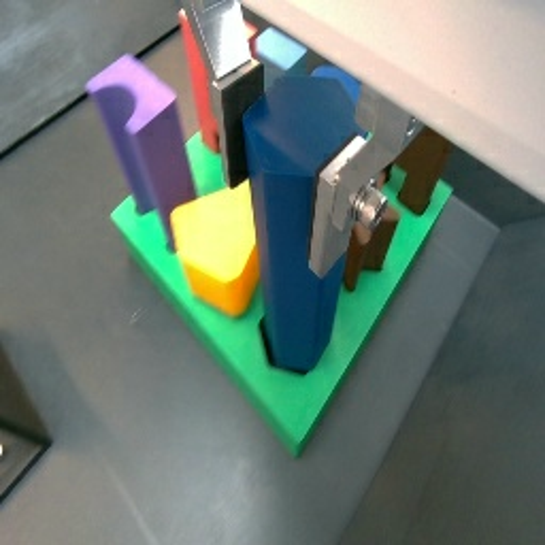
Input: From where the camera sits, does the point at (541,335) lie nearer than the point at (120,222)? Return a boolean.
Output: True
Input: Length of the straight line joining the point at (541,335) and the point at (126,505)? Use m. Leave out the unit.
Output: 0.33
Input: What distance separates the point at (443,345) from the camera? Use m. Leave out the unit.
Output: 0.30
